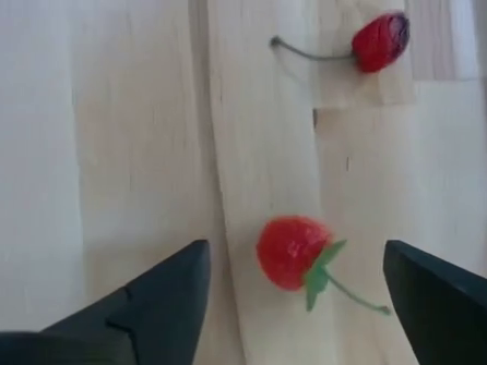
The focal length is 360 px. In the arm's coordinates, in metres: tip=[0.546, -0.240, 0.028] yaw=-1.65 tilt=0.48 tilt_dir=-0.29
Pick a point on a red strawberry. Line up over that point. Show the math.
Red strawberry: at (292, 253)
Where the gripper would land: (305, 252)
Error right in the picture ≈ -0.004 m
Error up in the picture ≈ 0.001 m
Picture right, in the arm's axes = (cos(yaw), sin(yaw)) = (cos(-1.65), sin(-1.65)) = (-0.079, -0.997)
Picture up, in the arm's axes = (-sin(yaw), cos(yaw)) = (0.997, -0.079)
Move = error right × picture right + error up × picture up = -0.004 × (-0.079, -0.997) + 0.001 × (0.997, -0.079) = (0.001, 0.004) m
Target = tip + move = (0.546, -0.240) + (0.001, 0.004) = (0.547, -0.236) m
Length of the move = √(0.001² + 0.004²) = 0.004 m
Lined up already (within 0.02 m)? 0.004 < 0.02, so yes
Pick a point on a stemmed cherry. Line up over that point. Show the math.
Stemmed cherry: at (379, 40)
Where the gripper would land: (305, 252)
Error right in the picture ≈ 0.028 m
Error up in the picture ≈ 0.076 m
Picture right, in the arm's axes = (cos(yaw), sin(yaw)) = (cos(-1.65), sin(-1.65)) = (-0.079, -0.997)
Picture up, in the arm's axes = (-sin(yaw), cos(yaw)) = (0.997, -0.079)
Move = error right × picture right + error up × picture up = 0.028 × (-0.079, -0.997) + 0.076 × (0.997, -0.079) = (0.074, -0.034) m
Target = tip + move = (0.546, -0.240) + (0.074, -0.034) = (0.620, -0.274) m
Length of the move = √(0.074² + (-0.034)²) = 0.081 m
Lined up already (within 0.02 m)? 0.081 ≥ 0.02, so no
